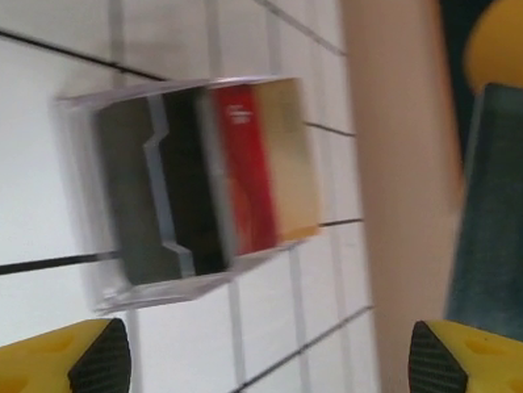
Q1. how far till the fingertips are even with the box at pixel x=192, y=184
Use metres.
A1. I'd say 0.144 m.

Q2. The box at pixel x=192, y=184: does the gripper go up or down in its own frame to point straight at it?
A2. Shift down.

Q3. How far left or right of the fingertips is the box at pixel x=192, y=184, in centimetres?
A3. 3.5 cm left.

